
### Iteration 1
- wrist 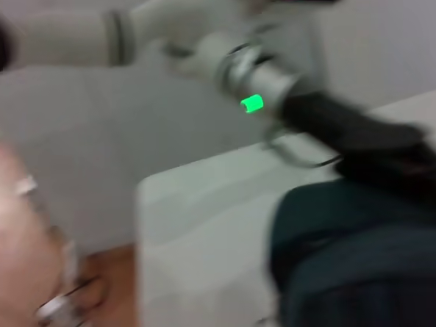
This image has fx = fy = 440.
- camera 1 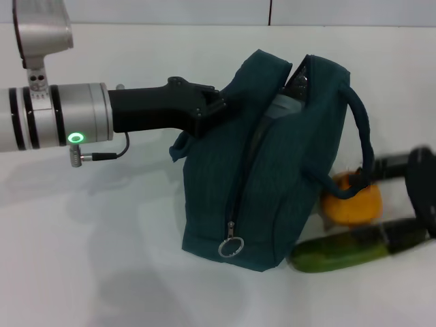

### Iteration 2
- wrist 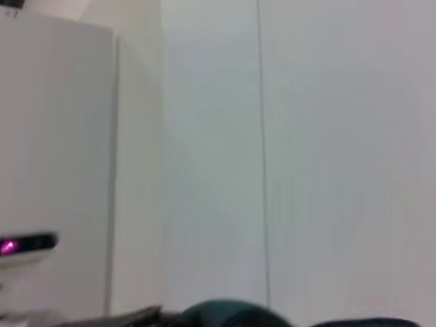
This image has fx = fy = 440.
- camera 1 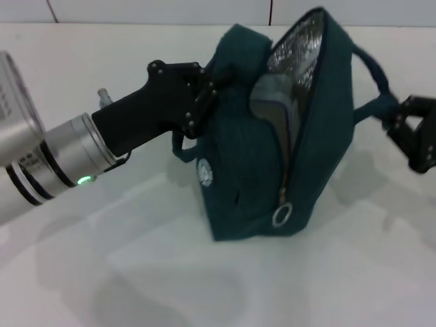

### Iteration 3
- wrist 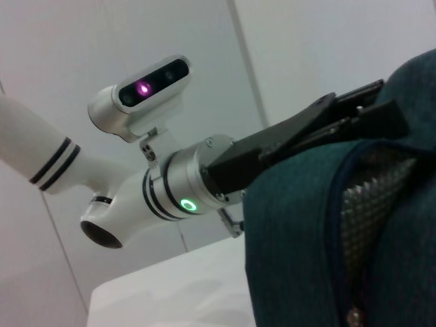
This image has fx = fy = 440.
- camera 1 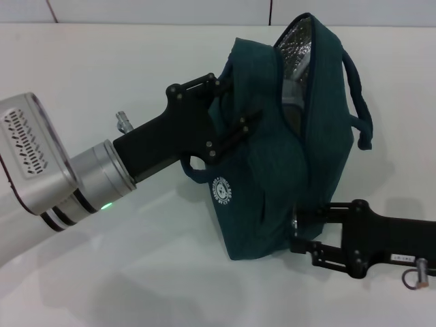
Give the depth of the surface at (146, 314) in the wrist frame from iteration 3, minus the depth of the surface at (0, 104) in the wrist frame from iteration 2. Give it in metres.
-0.6

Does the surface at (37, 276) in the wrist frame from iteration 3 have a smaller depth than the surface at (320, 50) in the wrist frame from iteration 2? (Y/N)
N.

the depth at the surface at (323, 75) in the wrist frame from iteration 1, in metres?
1.2

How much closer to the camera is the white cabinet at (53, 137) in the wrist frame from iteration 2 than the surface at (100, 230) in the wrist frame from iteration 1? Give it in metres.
0.3

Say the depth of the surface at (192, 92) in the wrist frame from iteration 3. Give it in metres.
1.2

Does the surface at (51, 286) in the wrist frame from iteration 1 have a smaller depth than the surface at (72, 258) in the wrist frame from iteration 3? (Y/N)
N.

